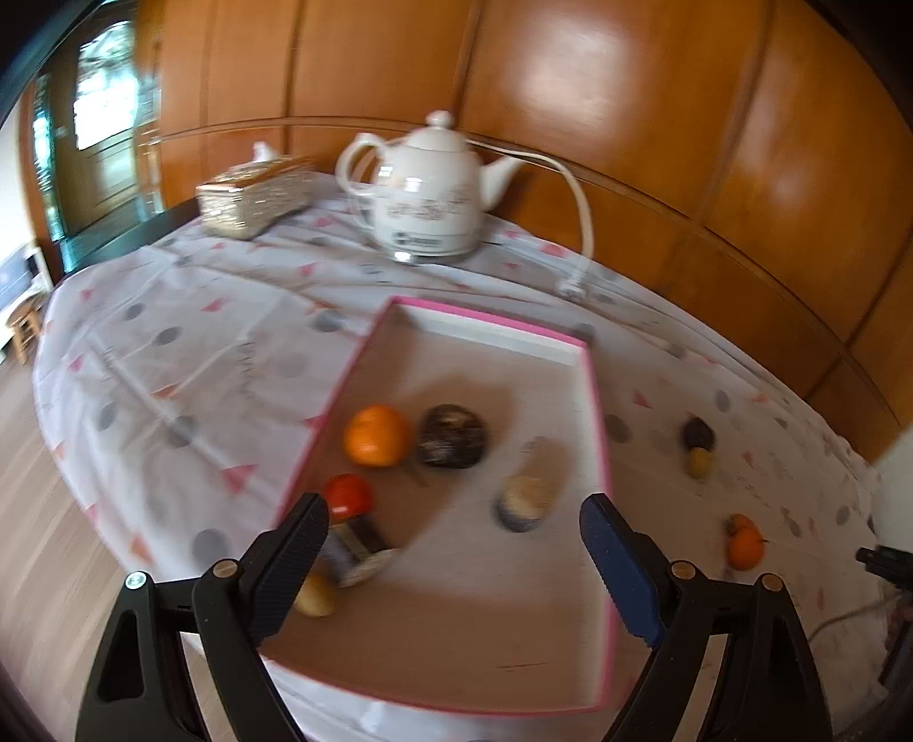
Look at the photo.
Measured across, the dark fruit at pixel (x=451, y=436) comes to 46 mm.
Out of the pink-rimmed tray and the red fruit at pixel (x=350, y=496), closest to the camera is the red fruit.
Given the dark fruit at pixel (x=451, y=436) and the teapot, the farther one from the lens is the teapot.
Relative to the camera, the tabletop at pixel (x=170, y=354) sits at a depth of 256 mm.
